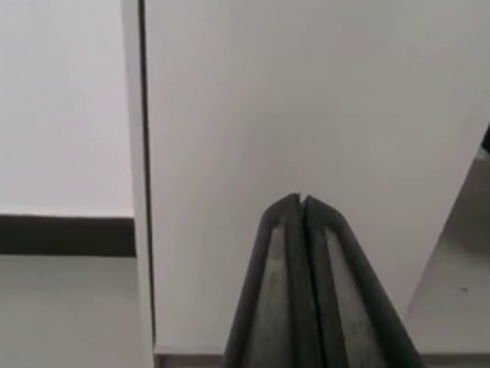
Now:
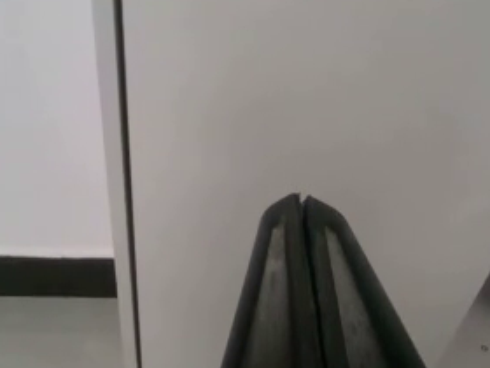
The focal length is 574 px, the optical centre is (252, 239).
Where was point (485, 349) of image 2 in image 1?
[465, 291]
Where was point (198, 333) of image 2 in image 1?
[207, 249]
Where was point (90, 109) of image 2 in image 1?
[106, 74]
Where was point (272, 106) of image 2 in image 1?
[269, 34]
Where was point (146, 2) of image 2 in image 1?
out of view
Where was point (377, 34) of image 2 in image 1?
out of view
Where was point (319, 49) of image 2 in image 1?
out of view
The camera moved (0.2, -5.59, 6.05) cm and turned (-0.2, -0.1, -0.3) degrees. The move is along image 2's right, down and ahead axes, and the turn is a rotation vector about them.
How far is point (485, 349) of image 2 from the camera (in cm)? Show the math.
In image 1: (465, 291)
Lens distortion: small
With the camera's turn undone = (465, 291) rotated by (0.2, 0.1, 0.3) degrees = (466, 290)
Disparity in y = 290 − 349 = -59 px
Pixels from centre = 290 − 239 = 51 px
Depth = (focal length × move down − pixels from centre × move ahead) ÷ disparity = (574 × (-5.59) − 51 × 6.05) ÷ (-59) = (-3208.66 − 308.55) ÷ (-59) = -3517.21 ÷ (-59) = 59.6 cm
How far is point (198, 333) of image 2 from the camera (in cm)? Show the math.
In image 1: (207, 249)
Lens distortion: small
With the camera's turn undone = (207, 249) rotated by (0.2, 0.1, 0.3) degrees = (208, 247)
Disparity in y = 247 − 333 = -86 px
Pixels from centre = 247 − 239 = 8 px
Depth = (focal length × move down − pixels from centre × move ahead) ÷ disparity = (574 × (-5.59) − 8 × 6.05) ÷ (-86) = (-3208.66 − 48.4) ÷ (-86) = -3257.06 ÷ (-86) = 37.9 cm
